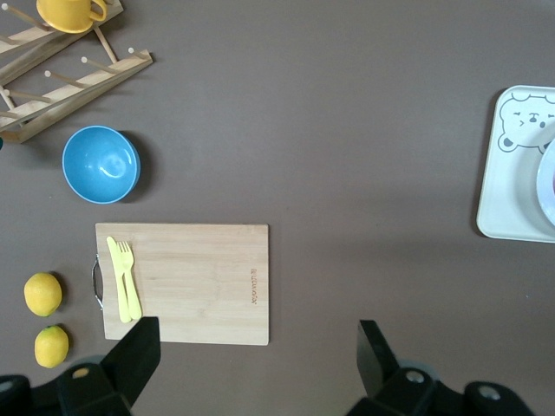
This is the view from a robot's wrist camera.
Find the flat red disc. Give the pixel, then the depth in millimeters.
I can't answer that: there isn't a flat red disc in the photo.

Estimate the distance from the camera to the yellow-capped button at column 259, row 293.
No yellow-capped button in view, so I can't say.

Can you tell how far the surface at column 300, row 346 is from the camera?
Depth: 665 mm.

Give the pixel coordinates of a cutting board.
column 192, row 277

